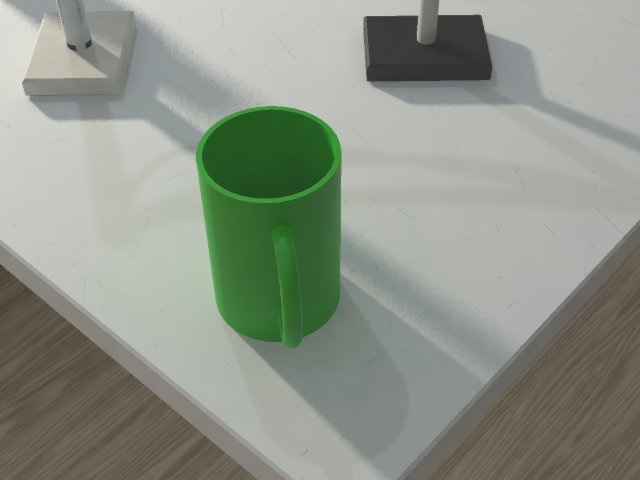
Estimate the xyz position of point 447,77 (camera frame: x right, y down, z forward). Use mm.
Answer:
(91, -117, 692)

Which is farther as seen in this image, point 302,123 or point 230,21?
point 230,21

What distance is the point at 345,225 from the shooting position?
0.599 metres

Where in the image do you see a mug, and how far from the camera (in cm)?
(264,227), 47.0 cm

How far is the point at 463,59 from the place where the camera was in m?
0.689

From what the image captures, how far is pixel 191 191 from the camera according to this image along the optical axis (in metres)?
0.621

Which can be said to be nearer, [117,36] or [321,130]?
[321,130]

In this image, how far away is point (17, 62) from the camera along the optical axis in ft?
2.354

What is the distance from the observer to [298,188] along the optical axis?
1.784ft

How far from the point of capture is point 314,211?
47.4cm

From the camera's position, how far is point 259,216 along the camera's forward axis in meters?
0.465

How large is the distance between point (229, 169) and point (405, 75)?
0.708ft

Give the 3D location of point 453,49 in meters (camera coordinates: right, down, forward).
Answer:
(0.096, -0.138, 0.697)

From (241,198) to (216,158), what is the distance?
0.183 ft

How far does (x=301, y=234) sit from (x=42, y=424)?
3.485 feet

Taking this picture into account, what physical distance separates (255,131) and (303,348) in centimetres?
12.2

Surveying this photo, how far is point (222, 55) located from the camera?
0.721m

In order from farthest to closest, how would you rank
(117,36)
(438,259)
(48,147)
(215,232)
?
(117,36), (48,147), (438,259), (215,232)
